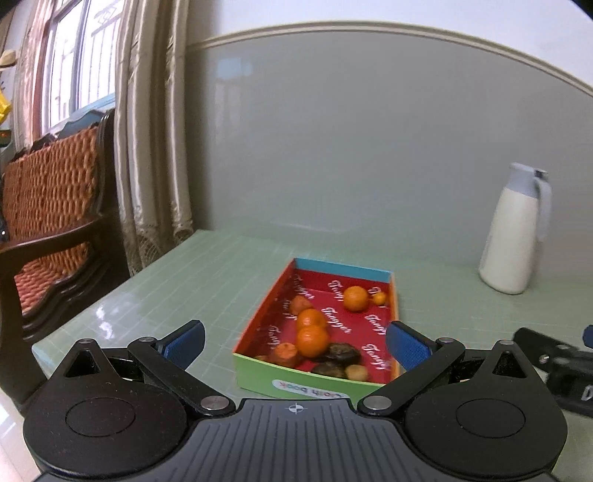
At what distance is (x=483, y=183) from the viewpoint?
49.7 centimetres

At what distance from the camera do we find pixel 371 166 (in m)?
0.572

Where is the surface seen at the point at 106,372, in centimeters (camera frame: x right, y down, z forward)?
(-5.6, 3.4, 6.3)

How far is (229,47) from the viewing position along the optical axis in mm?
551

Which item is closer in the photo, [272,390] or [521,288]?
[272,390]

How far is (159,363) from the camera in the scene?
7.6cm

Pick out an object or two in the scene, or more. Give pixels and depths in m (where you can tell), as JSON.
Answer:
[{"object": "jug", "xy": [513, 237], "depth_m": 0.411}, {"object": "small tan fruit", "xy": [358, 372], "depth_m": 0.278}, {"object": "shallow box", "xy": [308, 382], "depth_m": 0.241}, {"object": "wooden chair", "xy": [48, 207]}]

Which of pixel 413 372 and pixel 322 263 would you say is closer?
pixel 413 372

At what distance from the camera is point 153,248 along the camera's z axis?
0.672 meters

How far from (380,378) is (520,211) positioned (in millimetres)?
408

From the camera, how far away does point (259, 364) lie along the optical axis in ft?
0.814

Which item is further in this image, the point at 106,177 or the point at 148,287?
the point at 106,177

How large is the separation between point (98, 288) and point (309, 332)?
2.308ft

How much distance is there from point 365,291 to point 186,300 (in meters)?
0.283

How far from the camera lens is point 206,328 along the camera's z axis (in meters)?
0.368

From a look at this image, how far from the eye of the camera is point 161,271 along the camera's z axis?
500 millimetres

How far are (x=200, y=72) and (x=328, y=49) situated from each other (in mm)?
351

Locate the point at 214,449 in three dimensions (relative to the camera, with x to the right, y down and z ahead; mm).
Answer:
(-16, 39, 44)
